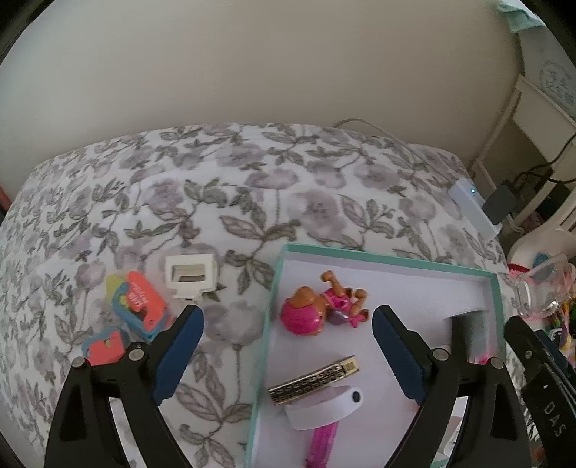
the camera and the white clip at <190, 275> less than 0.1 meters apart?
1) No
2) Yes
1
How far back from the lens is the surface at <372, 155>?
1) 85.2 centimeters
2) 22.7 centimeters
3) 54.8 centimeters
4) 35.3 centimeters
4
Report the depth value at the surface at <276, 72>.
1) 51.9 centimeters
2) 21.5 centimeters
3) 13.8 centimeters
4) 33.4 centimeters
4
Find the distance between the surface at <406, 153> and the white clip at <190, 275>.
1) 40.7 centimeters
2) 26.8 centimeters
1
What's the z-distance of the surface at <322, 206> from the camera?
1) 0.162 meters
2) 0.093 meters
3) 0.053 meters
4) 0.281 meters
4
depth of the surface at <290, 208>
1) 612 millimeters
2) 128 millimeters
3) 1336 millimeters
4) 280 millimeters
4
